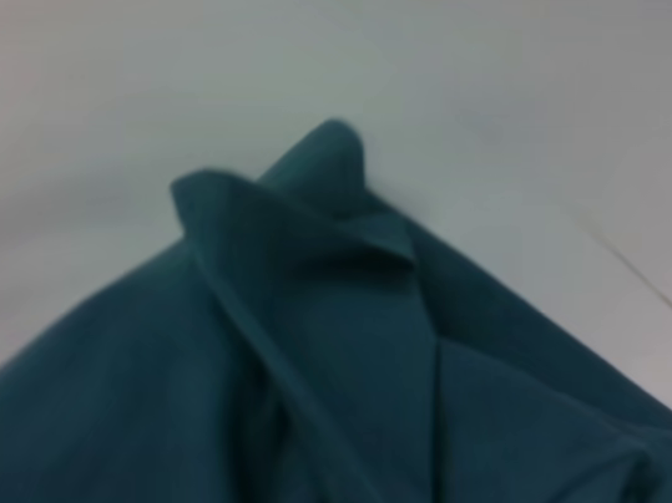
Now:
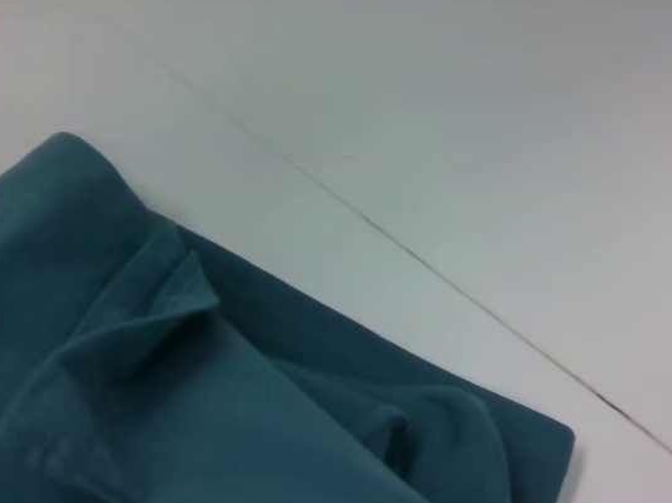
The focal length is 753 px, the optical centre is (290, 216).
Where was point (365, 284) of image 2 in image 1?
[618, 324]
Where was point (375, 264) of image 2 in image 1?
[631, 306]
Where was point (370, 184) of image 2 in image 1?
[633, 225]
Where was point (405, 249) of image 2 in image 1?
[665, 296]
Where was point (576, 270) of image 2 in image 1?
out of view
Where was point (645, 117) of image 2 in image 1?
out of view
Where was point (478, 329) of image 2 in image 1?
out of view
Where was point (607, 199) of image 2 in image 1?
out of view
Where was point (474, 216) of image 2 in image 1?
out of view
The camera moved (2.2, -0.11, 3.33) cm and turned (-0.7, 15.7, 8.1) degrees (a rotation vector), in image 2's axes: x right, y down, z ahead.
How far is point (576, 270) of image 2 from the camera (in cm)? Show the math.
Match in image 1: out of view, so can't triangulate
Depth by eye ≈ 39.5 cm
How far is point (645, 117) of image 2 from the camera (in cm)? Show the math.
Match in image 1: out of view, so can't triangulate
Depth by eye ≈ 50.3 cm
